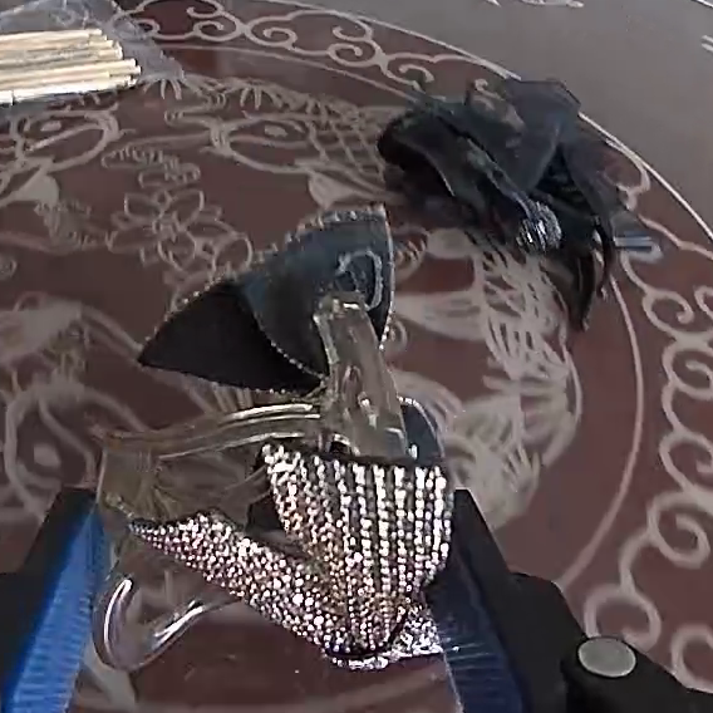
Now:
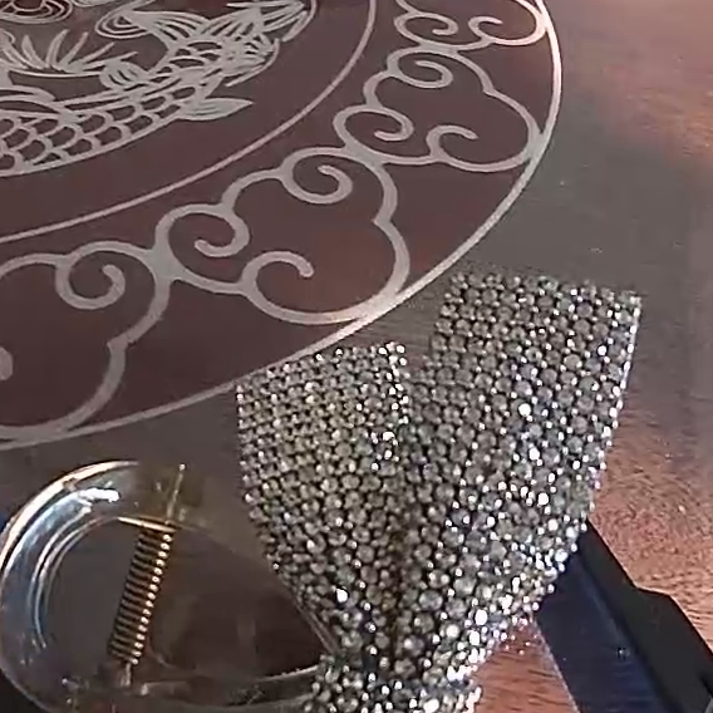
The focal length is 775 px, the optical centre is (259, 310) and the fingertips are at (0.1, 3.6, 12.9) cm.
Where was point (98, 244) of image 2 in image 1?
out of view
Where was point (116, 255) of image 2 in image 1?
out of view
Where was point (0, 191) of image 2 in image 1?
[202, 642]
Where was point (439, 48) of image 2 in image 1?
[700, 496]
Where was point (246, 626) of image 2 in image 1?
out of view
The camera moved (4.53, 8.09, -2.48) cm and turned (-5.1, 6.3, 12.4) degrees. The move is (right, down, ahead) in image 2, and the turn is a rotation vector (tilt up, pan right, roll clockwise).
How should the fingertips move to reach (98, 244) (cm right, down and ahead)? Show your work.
In image 1: out of view, so can't triangulate
Estimated depth: about 15.8 cm
Right of the camera = (x - centre x) * depth / focal length = (98 - 259) * 15.8 / 775 = -3.3 cm
Down from the camera = (y - centre y) * depth / focal length = (244 - 310) * 15.8 / 775 = -1.3 cm
Offset = (right, down, depth) - fingertips = (-3.3, -1.3, 15.8) - (0.1, 3.6, 12.9) = (-3.4, -4.9, 2.9) cm
Between the fingers? no
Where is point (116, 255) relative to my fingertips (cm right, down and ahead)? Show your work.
In image 1: out of view, so can't triangulate
Estimated depth: about 15.6 cm
Right of the camera = (x - centre x) * depth / focal length = (116 - 259) * 15.6 / 775 = -2.9 cm
Down from the camera = (y - centre y) * depth / focal length = (255 - 310) * 15.6 / 775 = -1.1 cm
Offset = (right, down, depth) - fingertips = (-2.9, -1.1, 15.6) - (0.1, 3.6, 12.9) = (-3.0, -4.7, 2.7) cm
Between the fingers? no
